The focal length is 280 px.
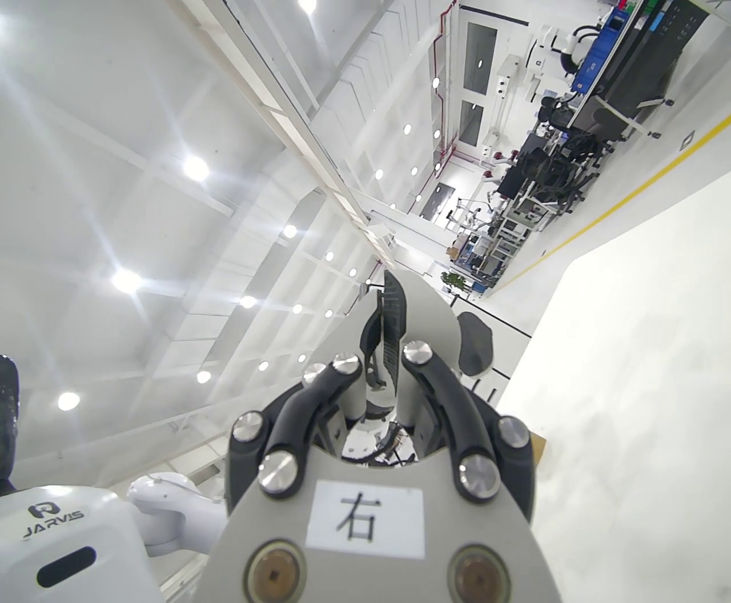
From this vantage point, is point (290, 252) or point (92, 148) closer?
point (92, 148)

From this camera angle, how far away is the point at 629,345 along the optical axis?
11.92 inches

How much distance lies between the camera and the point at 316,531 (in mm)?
56

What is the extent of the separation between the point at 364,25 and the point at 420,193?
3.86 m

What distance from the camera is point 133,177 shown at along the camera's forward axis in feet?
8.15

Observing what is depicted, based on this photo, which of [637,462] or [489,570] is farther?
[637,462]

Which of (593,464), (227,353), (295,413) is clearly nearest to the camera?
(295,413)

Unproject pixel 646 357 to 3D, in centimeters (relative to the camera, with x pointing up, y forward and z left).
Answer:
(-7.5, 26.8, -28.5)

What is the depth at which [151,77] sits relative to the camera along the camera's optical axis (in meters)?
2.22

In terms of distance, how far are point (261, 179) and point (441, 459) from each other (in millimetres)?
4201

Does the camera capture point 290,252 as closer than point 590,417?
No

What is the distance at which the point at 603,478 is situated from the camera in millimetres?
239

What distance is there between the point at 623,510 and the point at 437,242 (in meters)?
5.93

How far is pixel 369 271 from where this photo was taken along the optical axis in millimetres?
7474

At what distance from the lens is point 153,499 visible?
1.431 feet

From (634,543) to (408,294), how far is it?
10.36 inches

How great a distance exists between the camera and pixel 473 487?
2.38 inches

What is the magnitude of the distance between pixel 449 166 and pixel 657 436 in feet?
26.52

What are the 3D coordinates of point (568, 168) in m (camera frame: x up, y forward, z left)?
(1.791, 4.007, -2.961)

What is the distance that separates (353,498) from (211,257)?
13.351 feet

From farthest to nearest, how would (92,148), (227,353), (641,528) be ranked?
1. (227,353)
2. (92,148)
3. (641,528)

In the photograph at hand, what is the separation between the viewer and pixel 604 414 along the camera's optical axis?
28.4 cm

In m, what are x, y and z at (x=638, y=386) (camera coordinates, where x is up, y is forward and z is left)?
(-0.101, 0.258, -0.267)
